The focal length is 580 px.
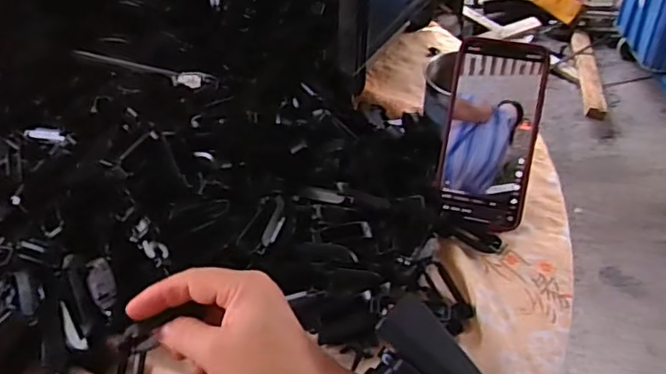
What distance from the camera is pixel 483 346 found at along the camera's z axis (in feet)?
1.370

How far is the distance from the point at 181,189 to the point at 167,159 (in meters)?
0.028

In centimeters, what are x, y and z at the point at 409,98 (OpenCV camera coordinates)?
(8.8, -10.3, 65.8)

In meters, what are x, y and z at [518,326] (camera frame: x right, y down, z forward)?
(0.139, 0.105, 0.434)

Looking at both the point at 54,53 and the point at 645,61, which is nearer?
the point at 54,53

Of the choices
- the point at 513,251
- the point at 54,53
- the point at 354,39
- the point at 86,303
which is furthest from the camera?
the point at 54,53

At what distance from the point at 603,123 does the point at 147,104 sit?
1.901 meters

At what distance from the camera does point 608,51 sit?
2.505 metres

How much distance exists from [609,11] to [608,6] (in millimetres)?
63

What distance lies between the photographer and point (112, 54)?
2.208ft

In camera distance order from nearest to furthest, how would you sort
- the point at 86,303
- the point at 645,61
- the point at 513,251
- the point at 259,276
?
1. the point at 259,276
2. the point at 86,303
3. the point at 513,251
4. the point at 645,61

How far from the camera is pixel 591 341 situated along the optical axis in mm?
1309

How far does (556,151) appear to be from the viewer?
1931mm

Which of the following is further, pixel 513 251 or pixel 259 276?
pixel 513 251

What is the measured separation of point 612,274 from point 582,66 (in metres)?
1.081

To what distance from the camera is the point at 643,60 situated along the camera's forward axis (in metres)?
2.107

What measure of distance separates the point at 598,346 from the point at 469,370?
3.838 feet

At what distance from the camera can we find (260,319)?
0.316m

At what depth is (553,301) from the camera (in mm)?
449

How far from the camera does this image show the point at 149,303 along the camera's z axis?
341 mm

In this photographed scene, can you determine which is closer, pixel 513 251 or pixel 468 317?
pixel 468 317

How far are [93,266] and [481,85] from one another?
0.344 meters

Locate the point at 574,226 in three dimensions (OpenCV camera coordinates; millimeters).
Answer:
(682, 110, 1609)
